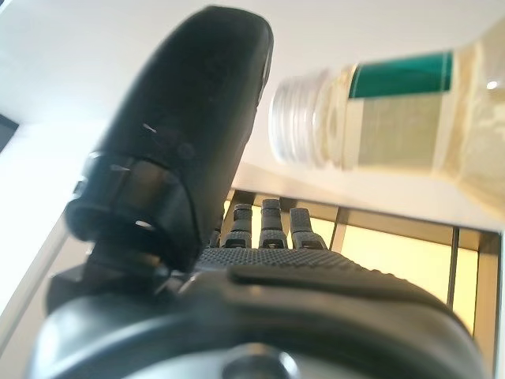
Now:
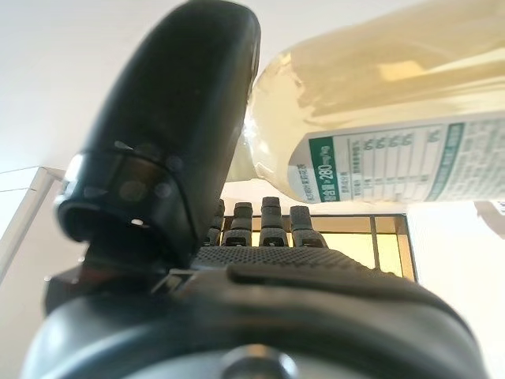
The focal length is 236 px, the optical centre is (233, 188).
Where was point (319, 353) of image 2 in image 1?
on the gripper
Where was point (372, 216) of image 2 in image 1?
[458, 228]
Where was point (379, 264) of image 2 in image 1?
[453, 280]
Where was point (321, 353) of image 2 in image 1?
on the gripper
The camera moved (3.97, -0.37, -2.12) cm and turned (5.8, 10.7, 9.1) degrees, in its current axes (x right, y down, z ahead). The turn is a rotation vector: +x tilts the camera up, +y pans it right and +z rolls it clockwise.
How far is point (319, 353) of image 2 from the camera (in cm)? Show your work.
In image 1: it moves with the camera, so can't triangulate
Depth by eye: about 4.5 cm
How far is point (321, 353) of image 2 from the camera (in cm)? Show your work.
In image 1: it moves with the camera, so can't triangulate
Depth by eye: about 4.5 cm
